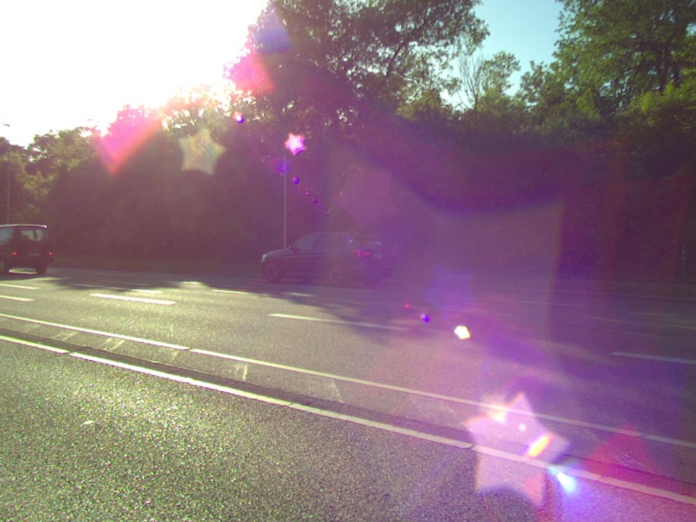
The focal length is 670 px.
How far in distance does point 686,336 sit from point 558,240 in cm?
1585

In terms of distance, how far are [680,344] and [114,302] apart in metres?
11.1

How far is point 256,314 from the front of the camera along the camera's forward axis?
12.1 meters

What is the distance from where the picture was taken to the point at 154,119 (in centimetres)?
5373

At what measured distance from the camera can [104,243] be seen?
44659mm

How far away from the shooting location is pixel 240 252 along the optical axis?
36.1m

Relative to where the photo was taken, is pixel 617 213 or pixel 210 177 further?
pixel 210 177

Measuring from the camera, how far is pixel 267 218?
35122 mm

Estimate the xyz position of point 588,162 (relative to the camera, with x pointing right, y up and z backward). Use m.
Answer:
(8.59, 3.43, -24.04)

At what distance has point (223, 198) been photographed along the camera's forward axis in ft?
116

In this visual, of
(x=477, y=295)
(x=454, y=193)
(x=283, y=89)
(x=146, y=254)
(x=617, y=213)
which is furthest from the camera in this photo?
(x=146, y=254)

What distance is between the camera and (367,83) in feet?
115

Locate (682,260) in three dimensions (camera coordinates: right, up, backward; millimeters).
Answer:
(11091, 36, -22661)

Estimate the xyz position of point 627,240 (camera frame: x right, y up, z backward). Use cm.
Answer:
(961, 71, -2345)

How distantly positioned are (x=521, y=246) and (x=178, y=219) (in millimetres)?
22338

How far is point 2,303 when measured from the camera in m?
14.5

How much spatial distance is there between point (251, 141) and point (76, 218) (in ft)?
78.8

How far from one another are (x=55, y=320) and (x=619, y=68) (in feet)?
114

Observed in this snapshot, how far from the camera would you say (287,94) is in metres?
31.5

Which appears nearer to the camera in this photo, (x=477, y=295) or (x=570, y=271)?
(x=477, y=295)

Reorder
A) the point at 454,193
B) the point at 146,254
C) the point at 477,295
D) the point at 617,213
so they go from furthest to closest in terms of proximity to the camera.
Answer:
the point at 146,254
the point at 454,193
the point at 617,213
the point at 477,295

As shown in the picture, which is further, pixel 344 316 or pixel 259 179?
pixel 259 179

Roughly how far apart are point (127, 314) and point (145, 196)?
2935 centimetres
